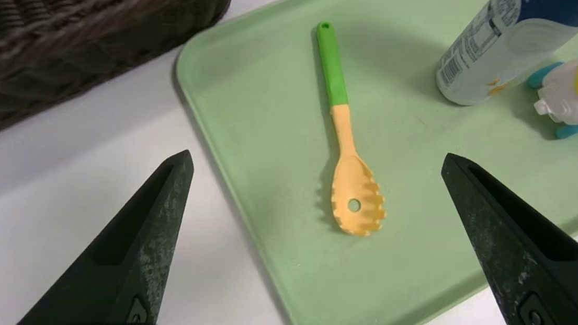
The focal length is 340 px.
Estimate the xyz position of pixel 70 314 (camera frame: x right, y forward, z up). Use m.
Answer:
(-0.041, 0.062, -0.028)

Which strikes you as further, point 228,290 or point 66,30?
point 228,290

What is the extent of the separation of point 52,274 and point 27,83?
0.133m

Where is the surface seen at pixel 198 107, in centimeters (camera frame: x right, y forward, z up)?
(-7.1, 26.8, 4.3)

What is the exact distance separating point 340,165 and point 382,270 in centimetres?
8.2

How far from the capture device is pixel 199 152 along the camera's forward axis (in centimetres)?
26.4

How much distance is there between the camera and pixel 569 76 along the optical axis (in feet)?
0.793

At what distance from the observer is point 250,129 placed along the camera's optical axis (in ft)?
0.872

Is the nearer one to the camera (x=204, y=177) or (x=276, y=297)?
(x=276, y=297)

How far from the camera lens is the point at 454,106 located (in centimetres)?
27.3

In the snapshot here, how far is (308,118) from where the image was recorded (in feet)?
0.882

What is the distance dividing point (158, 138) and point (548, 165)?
30.9cm

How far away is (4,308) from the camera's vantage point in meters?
0.233

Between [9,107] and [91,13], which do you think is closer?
[91,13]

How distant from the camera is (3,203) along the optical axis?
25.2 centimetres

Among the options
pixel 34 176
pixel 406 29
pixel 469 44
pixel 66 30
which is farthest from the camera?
pixel 406 29

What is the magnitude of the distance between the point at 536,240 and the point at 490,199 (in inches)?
0.63

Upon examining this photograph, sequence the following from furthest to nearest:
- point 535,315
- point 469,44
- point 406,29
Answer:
1. point 406,29
2. point 469,44
3. point 535,315

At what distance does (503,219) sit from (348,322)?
0.175 metres

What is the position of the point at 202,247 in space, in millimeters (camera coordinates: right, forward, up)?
(-64, 246, -62)

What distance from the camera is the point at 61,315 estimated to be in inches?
2.42

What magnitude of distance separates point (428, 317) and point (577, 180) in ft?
0.531

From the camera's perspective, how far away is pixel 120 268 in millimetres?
71
